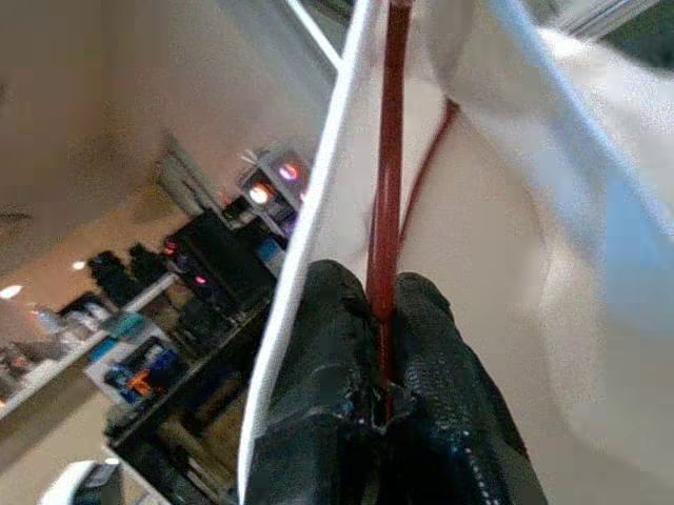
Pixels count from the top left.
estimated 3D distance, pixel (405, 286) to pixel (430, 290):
5 mm
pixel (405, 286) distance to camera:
83 mm
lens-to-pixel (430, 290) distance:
82 mm
